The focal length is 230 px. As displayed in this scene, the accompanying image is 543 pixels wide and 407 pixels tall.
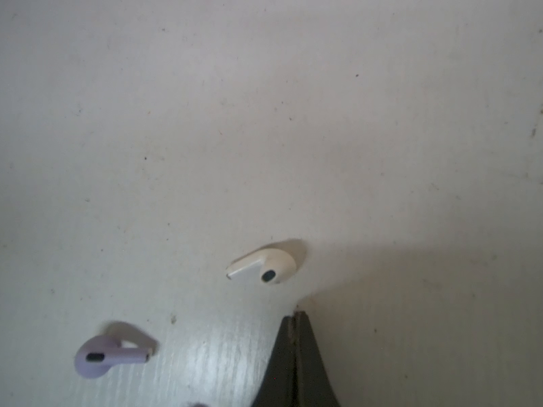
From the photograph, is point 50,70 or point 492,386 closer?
point 492,386

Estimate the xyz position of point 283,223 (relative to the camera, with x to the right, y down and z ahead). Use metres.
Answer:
(0.006, 0.009, 0.108)

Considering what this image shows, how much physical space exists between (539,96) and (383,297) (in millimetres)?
109

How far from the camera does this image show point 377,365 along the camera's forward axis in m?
0.090

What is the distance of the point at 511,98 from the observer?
0.302ft

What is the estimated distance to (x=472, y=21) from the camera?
102 millimetres

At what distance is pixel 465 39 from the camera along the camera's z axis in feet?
0.333

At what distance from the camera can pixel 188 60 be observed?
139 mm

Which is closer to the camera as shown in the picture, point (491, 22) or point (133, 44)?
point (491, 22)

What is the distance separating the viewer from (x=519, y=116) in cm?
9.0

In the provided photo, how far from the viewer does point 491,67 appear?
96 mm

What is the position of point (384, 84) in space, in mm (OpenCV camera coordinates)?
(57, -56, 108)

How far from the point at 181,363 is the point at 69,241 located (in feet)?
0.290

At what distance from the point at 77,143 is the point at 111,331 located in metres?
0.103

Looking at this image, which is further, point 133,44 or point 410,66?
point 133,44

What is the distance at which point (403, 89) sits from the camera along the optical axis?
0.105 metres

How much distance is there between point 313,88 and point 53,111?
6.53 inches
